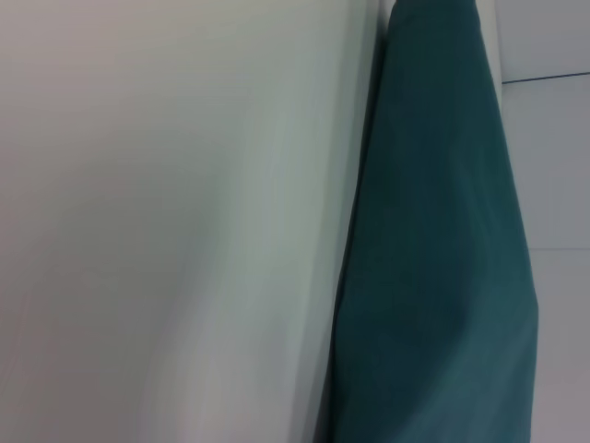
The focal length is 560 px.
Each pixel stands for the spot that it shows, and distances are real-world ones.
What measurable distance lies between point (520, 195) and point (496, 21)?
0.307 meters

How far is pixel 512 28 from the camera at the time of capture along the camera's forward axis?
101.6cm

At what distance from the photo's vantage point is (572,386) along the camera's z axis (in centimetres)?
78.9

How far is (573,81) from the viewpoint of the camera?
106.5 centimetres

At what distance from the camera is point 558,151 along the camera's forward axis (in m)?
1.000

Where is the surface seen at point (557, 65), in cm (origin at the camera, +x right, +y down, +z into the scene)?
(50.6, -30.0, 106.8)

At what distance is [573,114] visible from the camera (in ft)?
3.370

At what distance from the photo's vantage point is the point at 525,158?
1018 millimetres

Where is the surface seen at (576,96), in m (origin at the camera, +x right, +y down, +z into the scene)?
(0.531, -0.238, 1.046)

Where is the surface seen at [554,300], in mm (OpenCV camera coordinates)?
(405, 115, 864)

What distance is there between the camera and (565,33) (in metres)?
1.006

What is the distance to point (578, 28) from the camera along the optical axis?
0.990 metres

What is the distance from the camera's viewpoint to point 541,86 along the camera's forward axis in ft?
3.573
